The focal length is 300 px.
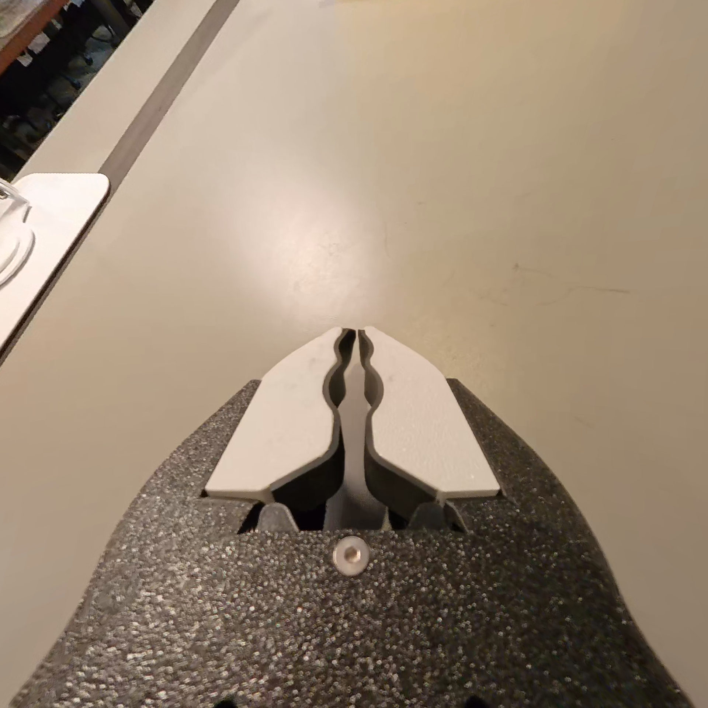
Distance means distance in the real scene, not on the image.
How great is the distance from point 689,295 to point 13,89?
1.930 meters

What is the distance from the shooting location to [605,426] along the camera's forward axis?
5.06 inches

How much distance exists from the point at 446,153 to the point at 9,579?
0.376 m

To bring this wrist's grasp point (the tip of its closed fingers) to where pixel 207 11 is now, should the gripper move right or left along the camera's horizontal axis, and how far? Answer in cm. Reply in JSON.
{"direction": "left", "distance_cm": 19.2}

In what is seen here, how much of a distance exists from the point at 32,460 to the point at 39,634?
10.0 cm

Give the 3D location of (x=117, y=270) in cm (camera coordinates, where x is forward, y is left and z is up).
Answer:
(24.7, 19.7, 7.0)

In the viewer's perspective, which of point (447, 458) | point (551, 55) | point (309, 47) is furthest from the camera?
point (309, 47)

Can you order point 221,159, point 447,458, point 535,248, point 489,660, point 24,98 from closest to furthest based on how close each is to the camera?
point 489,660 → point 447,458 → point 535,248 → point 221,159 → point 24,98

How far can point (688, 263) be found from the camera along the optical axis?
0.470 ft

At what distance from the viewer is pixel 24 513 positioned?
18.4 centimetres

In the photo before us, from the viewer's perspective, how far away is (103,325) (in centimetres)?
22.8

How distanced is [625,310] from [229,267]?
9.38 inches

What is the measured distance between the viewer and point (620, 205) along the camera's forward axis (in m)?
0.162

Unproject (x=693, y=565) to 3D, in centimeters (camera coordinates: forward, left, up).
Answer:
(10.7, -12.2, -7.6)

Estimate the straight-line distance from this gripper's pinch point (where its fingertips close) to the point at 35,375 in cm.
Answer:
25.7

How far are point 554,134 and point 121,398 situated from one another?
330 mm

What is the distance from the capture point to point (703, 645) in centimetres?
10.0

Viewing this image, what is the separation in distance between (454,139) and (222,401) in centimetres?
23.5

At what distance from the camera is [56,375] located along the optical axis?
22.1cm

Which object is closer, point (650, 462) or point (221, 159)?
point (650, 462)

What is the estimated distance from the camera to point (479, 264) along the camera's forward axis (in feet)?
0.559

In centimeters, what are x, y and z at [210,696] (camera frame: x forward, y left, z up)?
(3.7, 1.8, -4.2)

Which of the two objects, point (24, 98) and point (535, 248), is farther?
point (24, 98)

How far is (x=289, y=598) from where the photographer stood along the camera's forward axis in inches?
1.76

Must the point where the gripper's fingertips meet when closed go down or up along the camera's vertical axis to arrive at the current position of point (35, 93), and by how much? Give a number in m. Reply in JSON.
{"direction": "up", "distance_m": 0.983}

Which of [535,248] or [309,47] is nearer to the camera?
[535,248]

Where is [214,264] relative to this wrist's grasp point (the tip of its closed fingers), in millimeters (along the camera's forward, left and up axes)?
(79, 104, 57)
